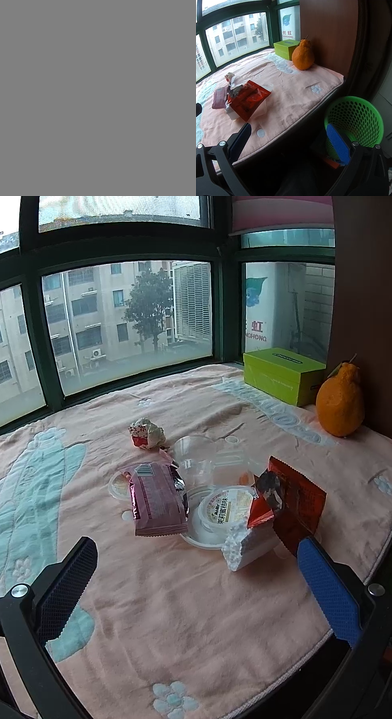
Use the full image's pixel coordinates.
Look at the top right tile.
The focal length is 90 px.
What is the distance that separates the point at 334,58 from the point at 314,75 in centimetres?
12.7

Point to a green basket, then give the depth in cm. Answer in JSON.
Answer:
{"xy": [363, 114], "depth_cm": 35.8}

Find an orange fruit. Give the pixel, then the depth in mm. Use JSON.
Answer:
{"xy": [303, 56], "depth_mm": 372}

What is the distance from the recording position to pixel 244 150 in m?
0.179

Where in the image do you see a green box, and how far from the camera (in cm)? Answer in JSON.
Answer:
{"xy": [285, 49], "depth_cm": 48.8}

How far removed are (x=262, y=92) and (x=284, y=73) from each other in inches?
7.61

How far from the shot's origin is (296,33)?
34.12 inches

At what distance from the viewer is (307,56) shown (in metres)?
0.376

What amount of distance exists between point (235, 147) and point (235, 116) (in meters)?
0.192

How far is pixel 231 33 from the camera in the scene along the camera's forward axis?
0.491 m

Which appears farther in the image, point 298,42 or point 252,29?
point 252,29

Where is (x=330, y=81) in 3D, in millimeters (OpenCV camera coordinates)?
(151, -68, 356)

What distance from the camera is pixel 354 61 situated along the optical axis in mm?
304

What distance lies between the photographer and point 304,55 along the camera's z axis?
14.62 inches

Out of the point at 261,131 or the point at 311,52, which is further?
the point at 311,52

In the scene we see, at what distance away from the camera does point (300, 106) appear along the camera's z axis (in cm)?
27.2

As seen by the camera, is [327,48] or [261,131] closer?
[261,131]

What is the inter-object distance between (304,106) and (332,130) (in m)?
0.171

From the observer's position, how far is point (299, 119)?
0.246m

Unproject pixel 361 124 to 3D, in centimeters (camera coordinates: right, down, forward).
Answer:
(35.5, 13.9, 37.5)
